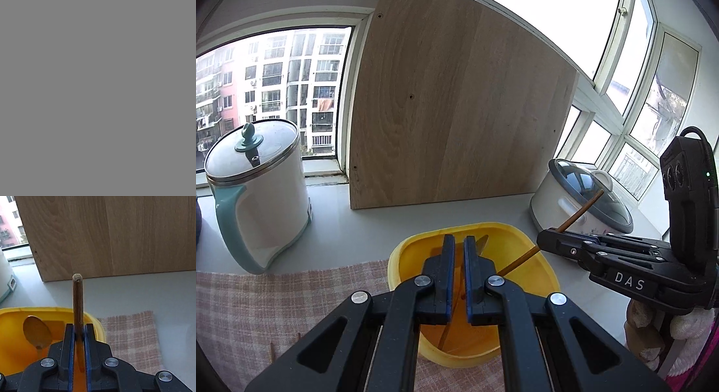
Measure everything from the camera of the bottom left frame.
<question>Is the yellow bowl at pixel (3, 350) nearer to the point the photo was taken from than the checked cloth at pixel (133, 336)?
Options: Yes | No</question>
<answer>Yes</answer>
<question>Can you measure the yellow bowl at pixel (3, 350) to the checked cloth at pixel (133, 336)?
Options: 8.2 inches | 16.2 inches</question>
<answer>8.2 inches</answer>
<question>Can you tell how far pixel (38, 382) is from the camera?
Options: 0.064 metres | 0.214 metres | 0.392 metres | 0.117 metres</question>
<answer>0.064 metres</answer>
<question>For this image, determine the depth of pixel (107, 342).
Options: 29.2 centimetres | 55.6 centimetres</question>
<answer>29.2 centimetres</answer>
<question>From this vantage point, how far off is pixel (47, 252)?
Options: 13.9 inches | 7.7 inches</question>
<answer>13.9 inches</answer>
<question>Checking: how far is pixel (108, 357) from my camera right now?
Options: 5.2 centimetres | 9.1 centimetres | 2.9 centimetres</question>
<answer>9.1 centimetres</answer>
